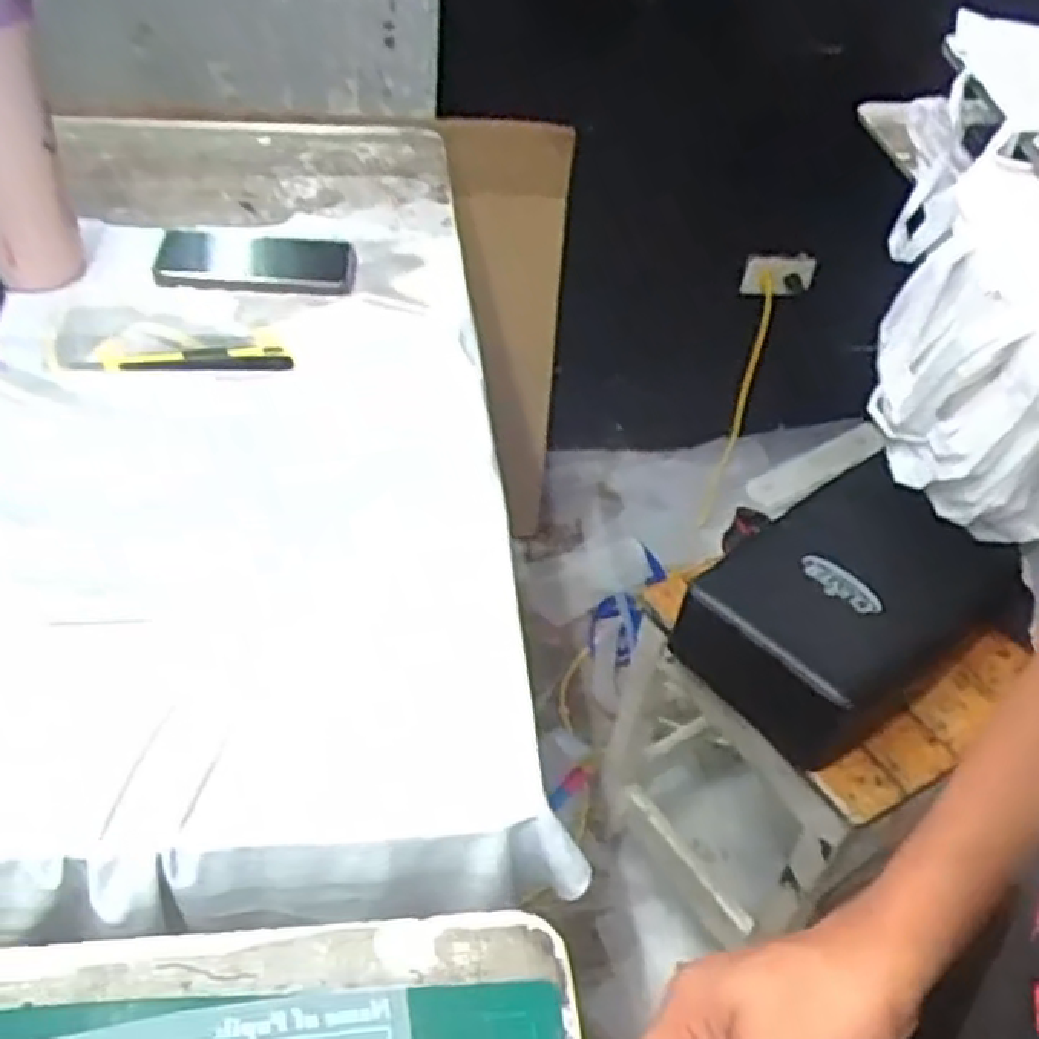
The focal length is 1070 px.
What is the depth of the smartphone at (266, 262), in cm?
93.8
